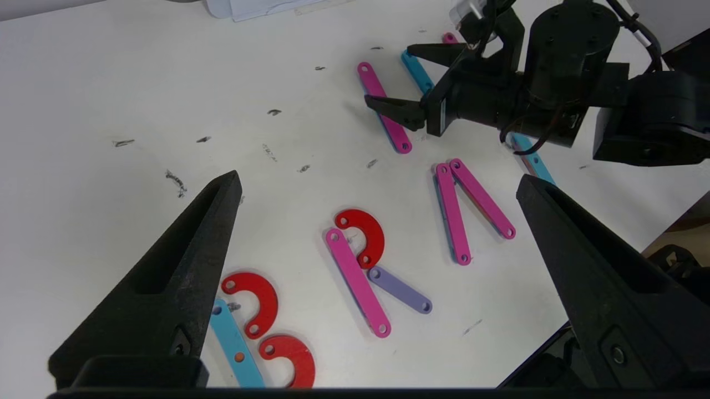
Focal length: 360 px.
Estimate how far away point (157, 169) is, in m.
0.371
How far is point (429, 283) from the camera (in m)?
0.429
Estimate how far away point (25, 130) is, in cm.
34.6
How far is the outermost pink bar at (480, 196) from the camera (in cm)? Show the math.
Physical size ≈ 13.2 cm
Edge pixels: (451, 160), (513, 237)
Size in the image = sqrt((513 - 451)^2 + (237 - 160)^2) = 99 px
Depth = focal length * physical size / size in the image = 360 * 13.2 / 99 = 48.0 cm
